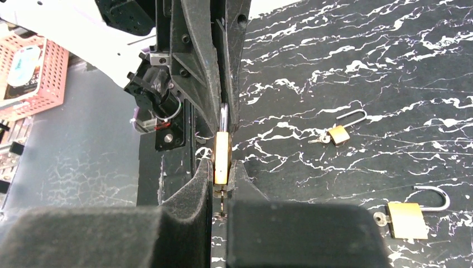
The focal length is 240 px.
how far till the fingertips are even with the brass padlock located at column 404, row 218 Something like 42 mm.
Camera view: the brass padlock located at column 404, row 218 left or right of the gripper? For the brass padlock located at column 404, row 218, it's right.
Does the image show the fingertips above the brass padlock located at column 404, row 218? Yes.
